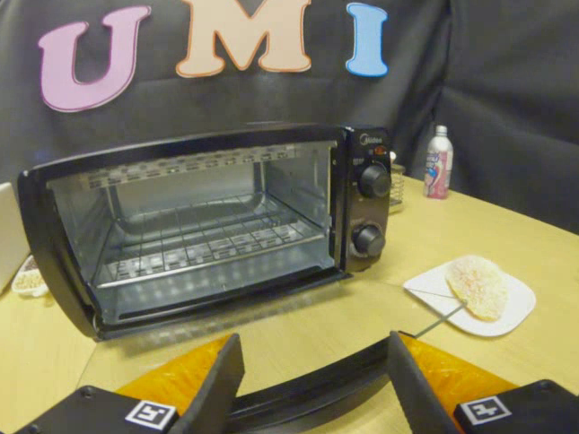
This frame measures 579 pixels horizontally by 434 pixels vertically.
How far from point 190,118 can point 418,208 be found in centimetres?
58.9

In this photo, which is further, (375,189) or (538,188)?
(538,188)

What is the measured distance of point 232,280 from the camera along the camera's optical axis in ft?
0.95

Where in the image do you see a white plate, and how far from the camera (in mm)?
(508, 314), 234 mm

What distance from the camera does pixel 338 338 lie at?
25.2 centimetres

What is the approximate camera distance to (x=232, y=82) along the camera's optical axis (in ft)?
2.13

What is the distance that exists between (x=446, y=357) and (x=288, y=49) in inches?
31.98

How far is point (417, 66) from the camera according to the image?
835 millimetres

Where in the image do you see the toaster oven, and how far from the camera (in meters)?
[204, 224], 0.414 meters

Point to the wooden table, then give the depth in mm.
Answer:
[545,238], 402 mm

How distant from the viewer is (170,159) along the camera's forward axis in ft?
0.64

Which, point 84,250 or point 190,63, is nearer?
point 84,250

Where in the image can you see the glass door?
[285,341]

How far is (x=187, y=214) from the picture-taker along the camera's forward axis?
43.1 cm

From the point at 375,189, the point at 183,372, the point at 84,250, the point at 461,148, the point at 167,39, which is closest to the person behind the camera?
the point at 183,372

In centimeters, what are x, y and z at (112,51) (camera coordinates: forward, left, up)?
(48.8, 43.1, 45.0)

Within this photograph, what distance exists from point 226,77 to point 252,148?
54.7 centimetres

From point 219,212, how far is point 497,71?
100.6 centimetres

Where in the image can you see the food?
[478, 287]

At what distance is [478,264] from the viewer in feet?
0.94

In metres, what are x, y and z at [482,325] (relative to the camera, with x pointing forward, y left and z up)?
(0.230, -0.193, -0.126)

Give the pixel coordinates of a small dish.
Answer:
(28,280)

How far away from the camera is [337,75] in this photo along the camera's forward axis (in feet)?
2.46
